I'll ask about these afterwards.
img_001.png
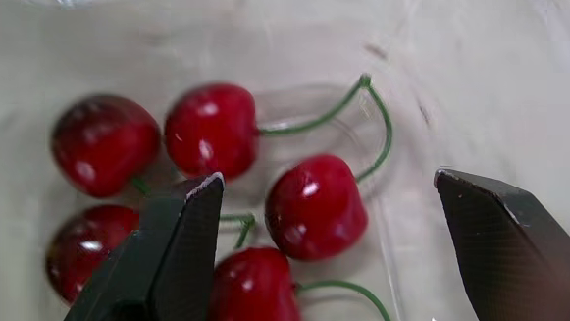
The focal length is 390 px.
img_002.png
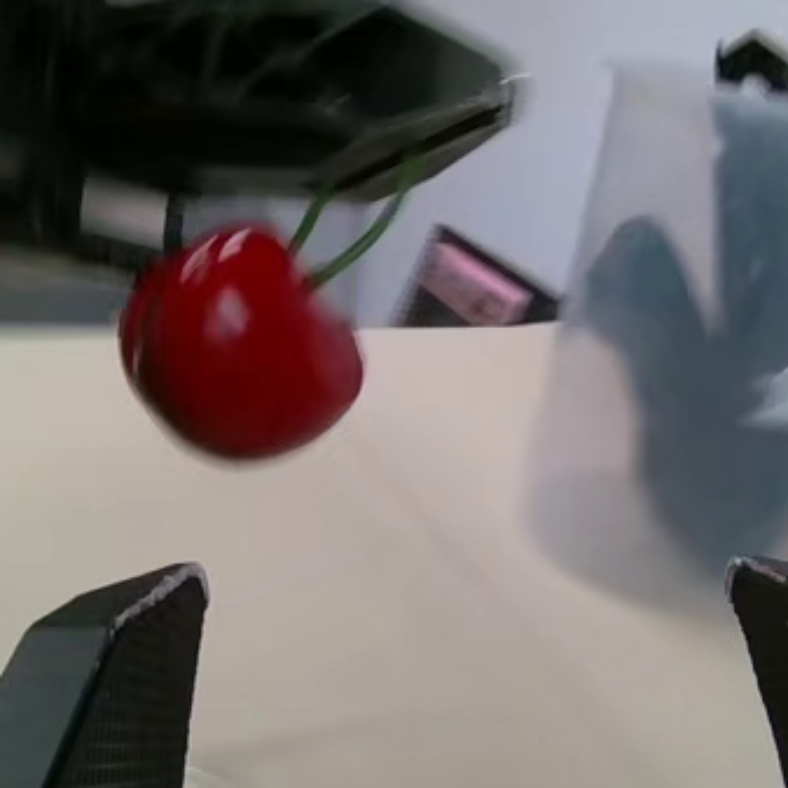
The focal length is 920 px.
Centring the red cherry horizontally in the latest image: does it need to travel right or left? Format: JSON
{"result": "right"}

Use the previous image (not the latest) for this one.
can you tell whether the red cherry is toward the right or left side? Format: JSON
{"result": "left"}

